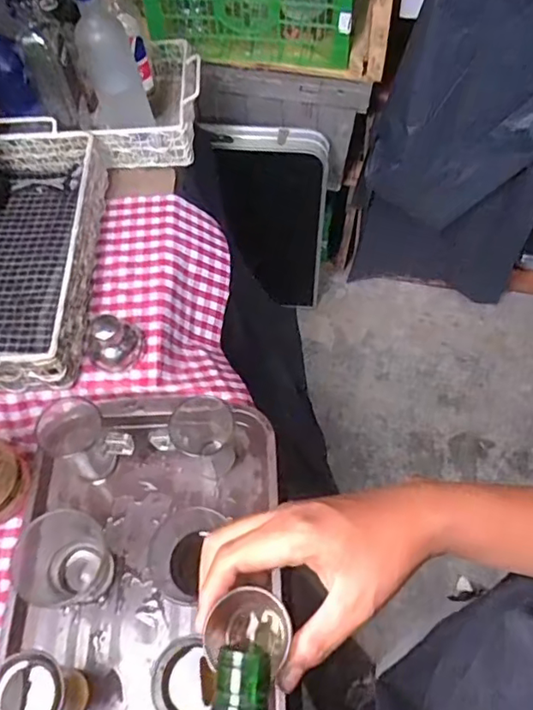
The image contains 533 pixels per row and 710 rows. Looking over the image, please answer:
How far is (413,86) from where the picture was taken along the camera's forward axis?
114.6 cm

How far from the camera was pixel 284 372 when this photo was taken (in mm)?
1528

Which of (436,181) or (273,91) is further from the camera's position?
(436,181)

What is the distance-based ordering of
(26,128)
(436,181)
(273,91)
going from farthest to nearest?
(436,181), (273,91), (26,128)

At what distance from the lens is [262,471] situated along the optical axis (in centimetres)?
73.5

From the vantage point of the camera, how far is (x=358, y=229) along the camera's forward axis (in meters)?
1.556

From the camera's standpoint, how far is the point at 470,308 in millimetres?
1667

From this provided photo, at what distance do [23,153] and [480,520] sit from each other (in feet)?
2.773

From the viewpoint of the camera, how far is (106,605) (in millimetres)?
673

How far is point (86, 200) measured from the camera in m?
0.828

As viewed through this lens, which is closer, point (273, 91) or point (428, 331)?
point (273, 91)

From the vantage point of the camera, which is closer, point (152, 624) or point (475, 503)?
point (475, 503)

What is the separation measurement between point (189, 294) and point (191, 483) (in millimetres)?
281

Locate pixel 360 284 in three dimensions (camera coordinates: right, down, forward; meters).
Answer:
(0.278, -0.209, 1.691)

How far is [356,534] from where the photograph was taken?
33.2 centimetres

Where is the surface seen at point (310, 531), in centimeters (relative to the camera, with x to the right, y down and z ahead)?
(2.5, 9.9, 32.9)

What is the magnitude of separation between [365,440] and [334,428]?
84 millimetres

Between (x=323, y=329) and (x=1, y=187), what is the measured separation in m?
0.927

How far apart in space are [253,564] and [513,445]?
1295mm

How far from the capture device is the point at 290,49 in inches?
43.79

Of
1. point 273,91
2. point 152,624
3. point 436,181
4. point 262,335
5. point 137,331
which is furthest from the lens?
point 262,335

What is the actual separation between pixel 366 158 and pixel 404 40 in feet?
0.931

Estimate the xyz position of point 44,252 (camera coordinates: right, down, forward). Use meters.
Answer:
(-0.329, -0.153, 0.857)
